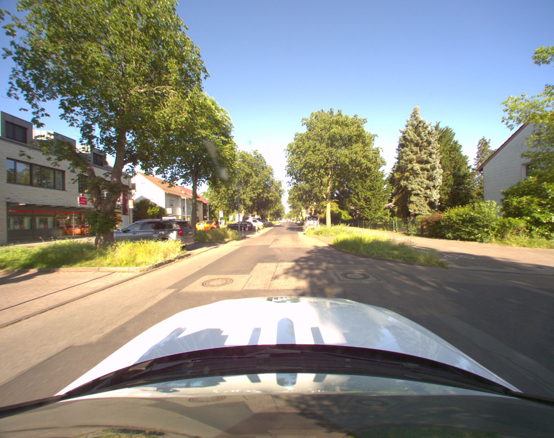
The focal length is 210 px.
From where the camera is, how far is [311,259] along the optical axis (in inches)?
309

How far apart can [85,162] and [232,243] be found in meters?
8.84

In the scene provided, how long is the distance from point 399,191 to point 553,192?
22368 millimetres

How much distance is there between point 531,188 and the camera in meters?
9.60

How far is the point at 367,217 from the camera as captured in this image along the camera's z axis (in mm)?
26080

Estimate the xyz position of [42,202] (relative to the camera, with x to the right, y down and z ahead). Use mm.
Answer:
(-19688, -1260, 17145)

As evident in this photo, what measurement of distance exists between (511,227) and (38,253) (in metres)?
20.5

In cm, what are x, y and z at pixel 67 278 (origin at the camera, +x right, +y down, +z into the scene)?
(-611, 173, 594)

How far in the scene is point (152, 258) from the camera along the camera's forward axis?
25.7 feet

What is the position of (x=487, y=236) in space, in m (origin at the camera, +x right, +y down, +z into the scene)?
(10.12, 0.90, 10.15)

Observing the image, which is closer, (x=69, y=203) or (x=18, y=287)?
(x=18, y=287)

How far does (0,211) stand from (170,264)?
55.6 feet

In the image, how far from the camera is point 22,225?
52.1ft

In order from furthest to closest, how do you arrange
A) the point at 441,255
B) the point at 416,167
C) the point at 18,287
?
the point at 416,167 → the point at 441,255 → the point at 18,287

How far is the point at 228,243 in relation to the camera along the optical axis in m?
15.5

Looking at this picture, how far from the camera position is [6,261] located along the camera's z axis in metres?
7.21

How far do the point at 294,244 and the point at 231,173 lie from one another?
7.62 m

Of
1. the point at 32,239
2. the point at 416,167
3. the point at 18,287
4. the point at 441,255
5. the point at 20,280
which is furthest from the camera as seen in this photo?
the point at 416,167

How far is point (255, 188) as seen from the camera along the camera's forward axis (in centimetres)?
3349

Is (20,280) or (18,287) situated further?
(20,280)

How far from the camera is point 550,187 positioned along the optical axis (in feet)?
28.8

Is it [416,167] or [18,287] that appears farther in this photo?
[416,167]

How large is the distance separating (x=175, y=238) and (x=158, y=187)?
3041cm
